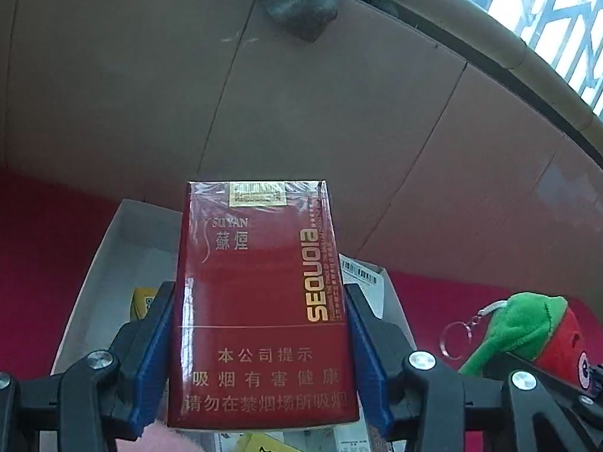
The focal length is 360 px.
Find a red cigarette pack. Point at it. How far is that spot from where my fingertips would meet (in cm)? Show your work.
Where the fingertips would meet: pixel (260, 291), depth ≈ 13.1 cm
Red cigarette pack: pixel (260, 346), depth ≈ 9.5 cm
Forward = object depth − fingertip depth = 9.5 − 13.1 = -3.6 cm
Right of the fingertips ≈ 0.0 cm
Down from the fingertips ≈ 0.7 cm
Total distance = √(forward² + right² + down²) = √((-3.6)² + 0.0² + 0.7²) = 3.7 cm
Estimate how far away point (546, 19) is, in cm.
44.5
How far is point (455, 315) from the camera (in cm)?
38.4
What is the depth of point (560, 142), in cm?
33.4
